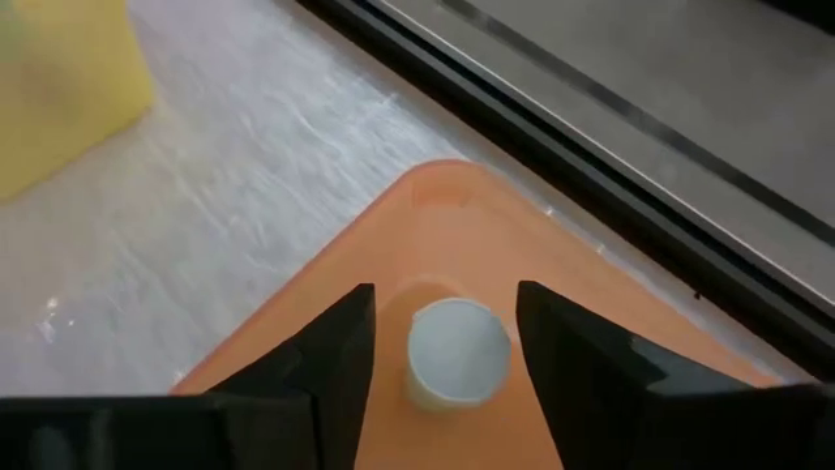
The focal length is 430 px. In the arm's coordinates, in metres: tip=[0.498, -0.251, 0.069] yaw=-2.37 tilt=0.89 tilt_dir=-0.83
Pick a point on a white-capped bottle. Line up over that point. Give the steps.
White-capped bottle: pixel (457, 353)
Going straight down, the gripper lands at: (453, 314)
Gap right in the picture ≈ 0.000 m
Gap up in the picture ≈ -0.011 m
Picture right, in the arm's axes = (cos(yaw), sin(yaw)) = (cos(-2.37), sin(-2.37)) = (-0.717, -0.697)
Picture up, in the arm's axes = (-sin(yaw), cos(yaw)) = (0.697, -0.717)
Move = gap right × picture right + gap up × picture up = 0.000 × (-0.717, -0.697) + (-0.011) × (0.697, -0.717) = (-0.008, 0.008) m
Target = tip + move = (0.498, -0.251) + (-0.008, 0.008) = (0.490, -0.243) m
Distance to move = √((-0.008)² + 0.008²) = 0.011 m
Lined up to begin with (within 0.02 m)? 0.011 < 0.02, so yes
